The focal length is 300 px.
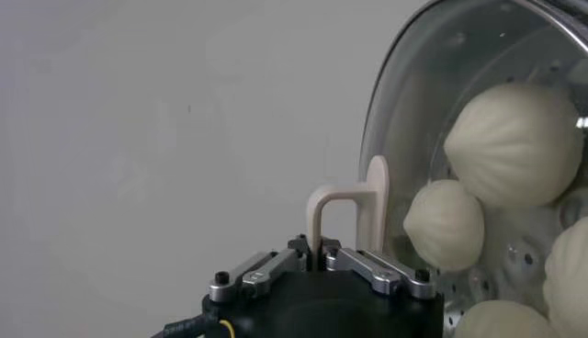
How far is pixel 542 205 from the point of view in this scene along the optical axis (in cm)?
18.4

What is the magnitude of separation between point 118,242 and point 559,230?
555mm

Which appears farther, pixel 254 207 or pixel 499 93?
pixel 254 207

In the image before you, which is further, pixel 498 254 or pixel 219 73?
pixel 219 73

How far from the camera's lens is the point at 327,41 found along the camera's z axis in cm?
46.5

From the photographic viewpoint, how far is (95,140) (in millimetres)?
485

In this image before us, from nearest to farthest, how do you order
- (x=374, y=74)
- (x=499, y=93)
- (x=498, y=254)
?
(x=499, y=93), (x=498, y=254), (x=374, y=74)

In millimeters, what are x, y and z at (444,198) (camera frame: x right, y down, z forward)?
(126, 21, 253)

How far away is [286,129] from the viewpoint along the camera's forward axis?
49.0 cm

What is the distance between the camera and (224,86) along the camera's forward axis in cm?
48.2

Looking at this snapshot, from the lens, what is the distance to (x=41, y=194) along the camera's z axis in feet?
1.60

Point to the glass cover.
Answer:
(404, 101)

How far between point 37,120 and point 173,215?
0.861ft

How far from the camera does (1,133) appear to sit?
18.86 inches

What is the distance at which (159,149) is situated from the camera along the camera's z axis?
1.604 ft

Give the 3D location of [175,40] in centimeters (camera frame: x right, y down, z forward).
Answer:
(-18.6, -20.9, 47.5)

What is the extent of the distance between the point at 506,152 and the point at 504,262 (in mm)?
93

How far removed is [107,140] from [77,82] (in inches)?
4.03
